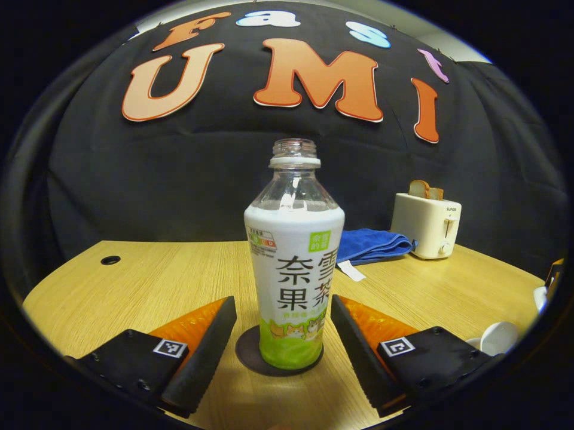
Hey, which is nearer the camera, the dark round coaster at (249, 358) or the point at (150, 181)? The dark round coaster at (249, 358)
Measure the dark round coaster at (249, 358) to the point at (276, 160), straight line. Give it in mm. 191 millimetres
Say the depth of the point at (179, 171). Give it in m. 0.393 metres
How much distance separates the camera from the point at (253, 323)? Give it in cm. 19.7 centimetres
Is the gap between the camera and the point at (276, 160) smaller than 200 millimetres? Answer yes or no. Yes
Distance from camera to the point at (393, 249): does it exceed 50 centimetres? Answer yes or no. No
